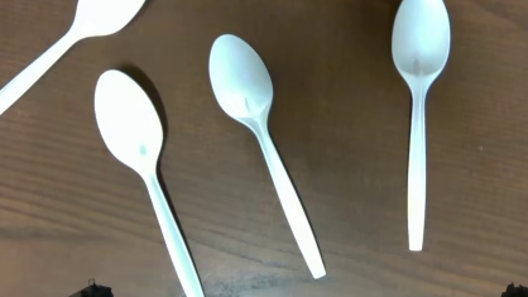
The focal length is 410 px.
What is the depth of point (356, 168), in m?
0.268
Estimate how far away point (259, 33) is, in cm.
27.1
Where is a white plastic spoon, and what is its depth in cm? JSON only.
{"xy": [420, 47], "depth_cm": 26.1}
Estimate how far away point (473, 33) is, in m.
0.273
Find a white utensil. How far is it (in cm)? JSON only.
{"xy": [240, 76], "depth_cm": 26.3}
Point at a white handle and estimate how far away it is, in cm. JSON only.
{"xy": [172, 236], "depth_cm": 26.4}
